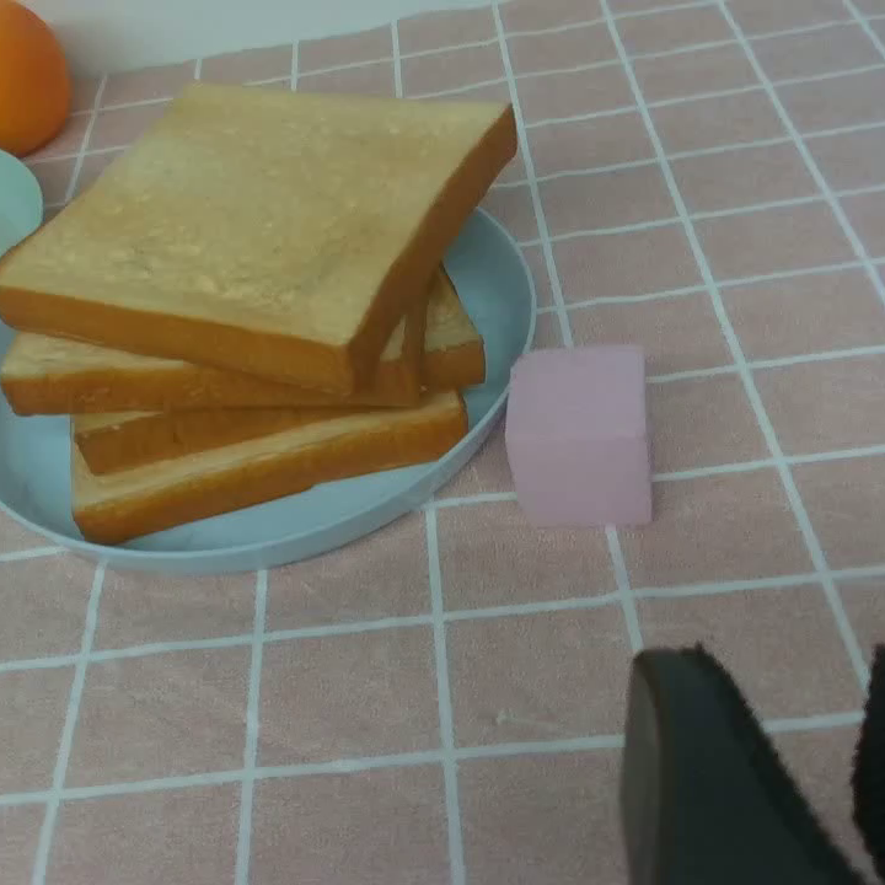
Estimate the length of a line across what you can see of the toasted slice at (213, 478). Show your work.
Physical size ≈ 12.6 cm
Opposite edges: (73, 500), (457, 440)
Apparent size = √((457 − 73)² + (500 − 440)²) = 389 px
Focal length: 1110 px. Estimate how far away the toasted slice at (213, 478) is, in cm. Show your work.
Depth = focal length × physical size ÷ apparent size = 1110 × 12.6 ÷ 389 = 36.0 cm
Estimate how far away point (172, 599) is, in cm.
35.4
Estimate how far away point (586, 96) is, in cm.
51.7
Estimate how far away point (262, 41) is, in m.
0.613
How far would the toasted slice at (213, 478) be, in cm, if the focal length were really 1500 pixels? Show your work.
Depth = focal length × physical size ÷ apparent size = 1500 × 12.6 ÷ 389 = 48.6 cm
